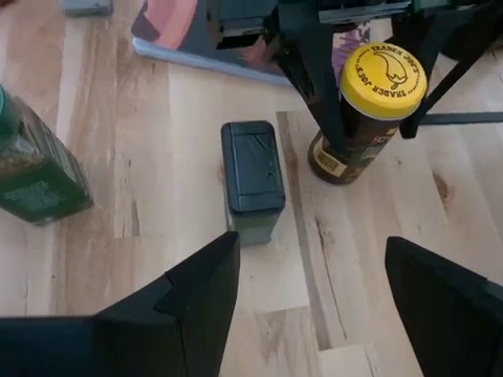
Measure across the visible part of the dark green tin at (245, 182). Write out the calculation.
Real size ~ 3.2 cm
Edge pixels: (224, 184), (283, 181)
Apparent size = sqrt((283 - 224)**2 + (184 - 181)**2) = 59 px
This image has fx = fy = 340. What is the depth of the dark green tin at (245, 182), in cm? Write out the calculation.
Depth = focal length * real size / apparent size = 340 * 3.2 / 59 = 18.4 cm
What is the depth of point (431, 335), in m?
0.08
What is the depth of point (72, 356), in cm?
3.5
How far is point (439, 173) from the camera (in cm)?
30.6
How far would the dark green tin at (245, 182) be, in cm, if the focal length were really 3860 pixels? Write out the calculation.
Depth = focal length * real size / apparent size = 3860 * 3.2 / 59 = 209.4 cm
